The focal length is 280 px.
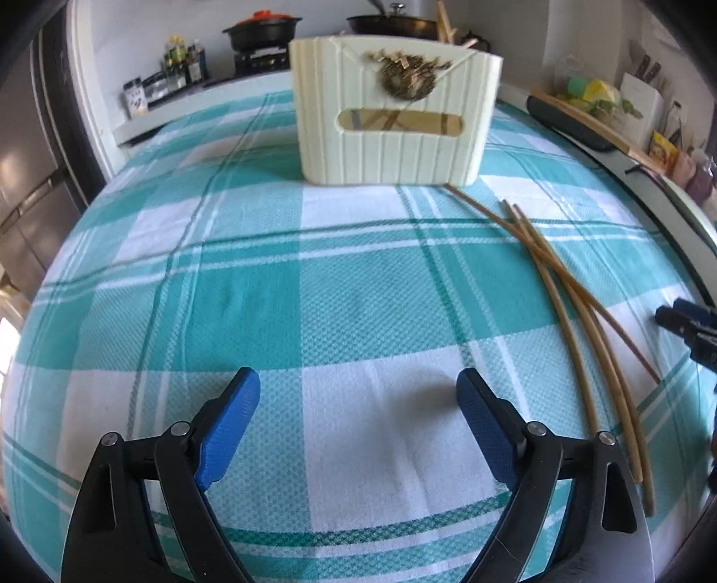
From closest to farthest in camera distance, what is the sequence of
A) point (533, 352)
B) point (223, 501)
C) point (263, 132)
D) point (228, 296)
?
point (223, 501), point (533, 352), point (228, 296), point (263, 132)

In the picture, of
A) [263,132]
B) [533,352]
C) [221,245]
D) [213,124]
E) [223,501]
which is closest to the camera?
[223,501]

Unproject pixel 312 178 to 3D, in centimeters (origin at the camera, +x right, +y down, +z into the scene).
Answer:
(-3.7, -10.0, 21.7)

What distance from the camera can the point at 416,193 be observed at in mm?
211

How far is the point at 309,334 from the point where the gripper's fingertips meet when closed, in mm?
28

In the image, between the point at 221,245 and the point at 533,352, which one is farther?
the point at 221,245

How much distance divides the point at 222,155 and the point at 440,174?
252mm

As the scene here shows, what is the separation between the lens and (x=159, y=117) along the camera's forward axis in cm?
43.1

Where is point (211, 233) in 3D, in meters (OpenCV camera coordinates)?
(-0.109, -0.047, 0.184)

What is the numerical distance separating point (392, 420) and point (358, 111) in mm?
194

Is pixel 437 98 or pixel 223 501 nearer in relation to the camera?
pixel 223 501

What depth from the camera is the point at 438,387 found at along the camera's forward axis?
4.59 inches

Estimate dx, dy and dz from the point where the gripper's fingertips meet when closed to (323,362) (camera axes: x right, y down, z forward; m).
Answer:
(-0.015, -0.005, -0.005)

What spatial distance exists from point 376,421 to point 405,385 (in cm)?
2.1

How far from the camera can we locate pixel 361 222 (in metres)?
0.187

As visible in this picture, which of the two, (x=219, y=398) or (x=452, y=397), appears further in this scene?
(x=452, y=397)

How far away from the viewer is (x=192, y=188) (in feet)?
0.759

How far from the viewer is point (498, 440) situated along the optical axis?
0.069 m

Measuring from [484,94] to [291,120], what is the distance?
29.5cm

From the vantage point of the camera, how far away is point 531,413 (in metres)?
0.104

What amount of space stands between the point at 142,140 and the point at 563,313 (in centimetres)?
85.5

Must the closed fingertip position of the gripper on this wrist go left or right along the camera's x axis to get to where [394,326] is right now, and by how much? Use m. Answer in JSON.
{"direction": "right", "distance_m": 0.019}

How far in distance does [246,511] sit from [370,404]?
0.073m

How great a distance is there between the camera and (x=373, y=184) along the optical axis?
21.7 cm

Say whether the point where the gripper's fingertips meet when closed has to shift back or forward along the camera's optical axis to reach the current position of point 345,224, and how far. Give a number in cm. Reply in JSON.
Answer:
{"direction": "forward", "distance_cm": 5.6}

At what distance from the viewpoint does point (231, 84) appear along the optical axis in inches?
17.22

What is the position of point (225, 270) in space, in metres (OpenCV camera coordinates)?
(-0.083, -0.017, 0.161)
